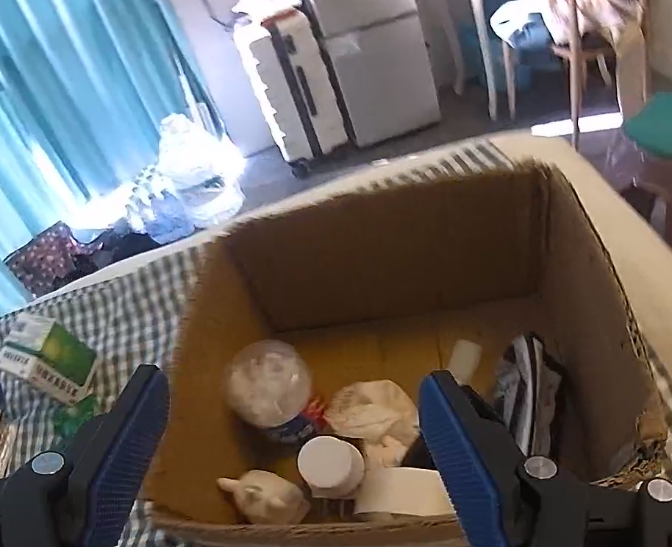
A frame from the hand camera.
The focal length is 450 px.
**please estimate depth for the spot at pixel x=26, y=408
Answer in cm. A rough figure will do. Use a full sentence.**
The spot at pixel x=26, y=408 sits 47 cm from the camera.

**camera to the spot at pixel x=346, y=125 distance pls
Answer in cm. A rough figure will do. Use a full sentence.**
Measured from the camera, the spot at pixel x=346, y=125 is 182 cm away.

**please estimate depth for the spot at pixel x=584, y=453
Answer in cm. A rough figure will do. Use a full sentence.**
The distance between the lens and the spot at pixel x=584, y=453 is 28 cm.

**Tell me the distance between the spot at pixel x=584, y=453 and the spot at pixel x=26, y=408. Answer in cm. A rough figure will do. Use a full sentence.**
The Euclidean distance from the spot at pixel x=584, y=453 to the spot at pixel x=26, y=408 measures 62 cm.

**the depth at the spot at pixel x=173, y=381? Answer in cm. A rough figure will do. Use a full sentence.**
The spot at pixel x=173, y=381 appears at a camera distance of 27 cm.

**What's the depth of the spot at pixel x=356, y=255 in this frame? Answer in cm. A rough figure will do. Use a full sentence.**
The estimated depth of the spot at pixel x=356, y=255 from the camera is 37 cm.

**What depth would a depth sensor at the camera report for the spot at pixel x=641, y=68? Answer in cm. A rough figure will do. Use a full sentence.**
The camera is separated from the spot at pixel x=641, y=68 by 127 cm.

